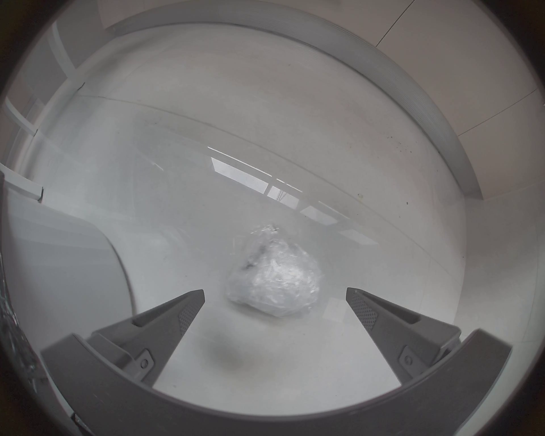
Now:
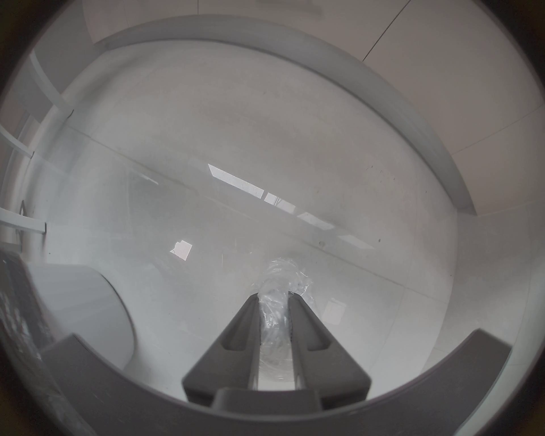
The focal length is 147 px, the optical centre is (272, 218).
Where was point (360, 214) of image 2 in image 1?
[388, 175]
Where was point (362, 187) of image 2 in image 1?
[386, 152]
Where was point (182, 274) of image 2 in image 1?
[209, 220]
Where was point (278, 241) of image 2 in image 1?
[319, 186]
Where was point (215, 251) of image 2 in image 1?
[252, 192]
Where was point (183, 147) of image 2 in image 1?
[215, 96]
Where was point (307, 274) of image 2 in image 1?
[350, 225]
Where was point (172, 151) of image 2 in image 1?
[203, 98]
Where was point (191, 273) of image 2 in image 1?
[221, 218]
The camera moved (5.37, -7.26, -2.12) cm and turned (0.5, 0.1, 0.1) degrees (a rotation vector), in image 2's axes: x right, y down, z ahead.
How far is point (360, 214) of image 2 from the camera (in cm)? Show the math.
Same point in image 1: (388, 175)
Lens distortion: too large to triangulate
Depth by eye ≈ 24.8 cm
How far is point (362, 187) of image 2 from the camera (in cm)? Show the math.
Same point in image 1: (386, 152)
Lens distortion: too large to triangulate
Depth by eye ≈ 26.0 cm
